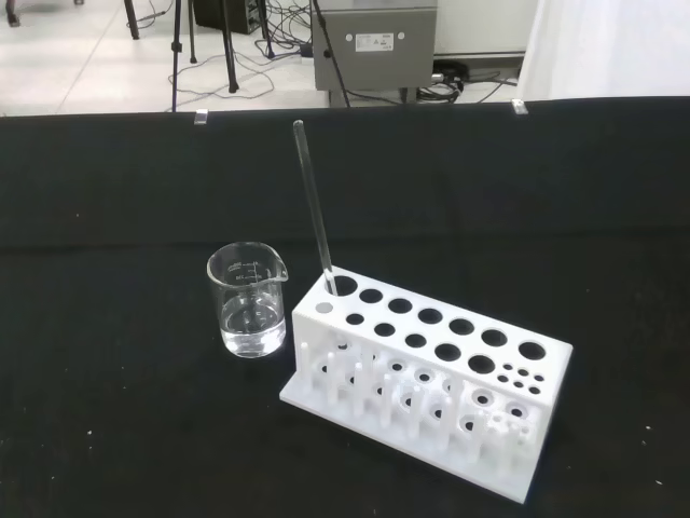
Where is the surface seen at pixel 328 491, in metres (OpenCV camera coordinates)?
(-0.016, 0.190, 0.542)

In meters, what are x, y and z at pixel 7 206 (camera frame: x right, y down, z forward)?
(-0.437, -0.069, 0.851)

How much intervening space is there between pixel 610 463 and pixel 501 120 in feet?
1.960

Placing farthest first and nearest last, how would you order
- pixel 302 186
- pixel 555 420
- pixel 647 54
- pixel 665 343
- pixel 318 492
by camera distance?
1. pixel 647 54
2. pixel 302 186
3. pixel 665 343
4. pixel 555 420
5. pixel 318 492

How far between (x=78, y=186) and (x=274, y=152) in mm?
267

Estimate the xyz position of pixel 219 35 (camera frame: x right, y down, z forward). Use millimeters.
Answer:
(-618, -1081, 3180)

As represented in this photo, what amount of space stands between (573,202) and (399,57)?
1727 mm

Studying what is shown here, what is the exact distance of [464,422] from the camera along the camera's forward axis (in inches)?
21.51

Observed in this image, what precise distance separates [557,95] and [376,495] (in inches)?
58.98

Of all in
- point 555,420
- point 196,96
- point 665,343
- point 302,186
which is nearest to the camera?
point 555,420

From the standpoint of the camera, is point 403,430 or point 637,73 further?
point 637,73

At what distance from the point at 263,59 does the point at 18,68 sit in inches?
41.80

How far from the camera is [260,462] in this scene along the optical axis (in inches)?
22.16

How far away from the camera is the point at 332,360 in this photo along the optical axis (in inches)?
22.73

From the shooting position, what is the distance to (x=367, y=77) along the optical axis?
2.474 m

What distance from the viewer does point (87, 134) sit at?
0.990 m

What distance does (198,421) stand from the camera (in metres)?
0.596

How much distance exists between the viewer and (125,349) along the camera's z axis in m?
0.663

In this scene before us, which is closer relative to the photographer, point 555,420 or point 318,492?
point 318,492

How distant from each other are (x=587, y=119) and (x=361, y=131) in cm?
34.5

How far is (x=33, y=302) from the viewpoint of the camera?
2.346 feet

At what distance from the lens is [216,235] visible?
802 millimetres

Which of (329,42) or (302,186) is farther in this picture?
(329,42)
